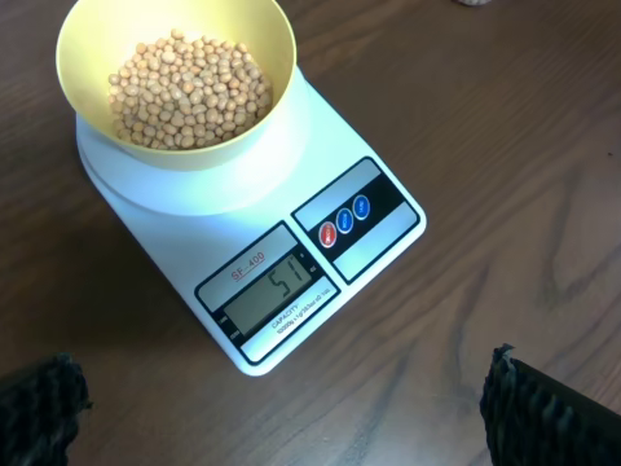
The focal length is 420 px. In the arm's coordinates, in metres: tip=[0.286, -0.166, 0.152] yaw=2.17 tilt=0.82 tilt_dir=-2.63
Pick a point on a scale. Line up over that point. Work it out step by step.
Scale: at (181, 240)
Spot straight below the gripper: (259, 387)
Gap right in the picture ≈ -0.049 m
Gap up in the picture ≈ 0.079 m
Picture right, in the arm's axes = (cos(yaw), sin(yaw)) = (cos(2.17), sin(2.17)) = (-0.564, 0.826)
Picture up, in the arm's axes = (-sin(yaw), cos(yaw)) = (-0.826, -0.564)
Move = gap right * picture right + gap up * picture up = -0.049 * (-0.564, 0.826) + 0.079 * (-0.826, -0.564) = (-0.038, -0.085) m
Goal = tip + move = (0.286, -0.166) + (-0.038, -0.085) = (0.248, -0.251) m
Distance to move = sqrt((-0.038)^2 + (-0.085)^2) = 0.093 m
Lined up already (within 0.02 m)? 0.093 >= 0.02, so no
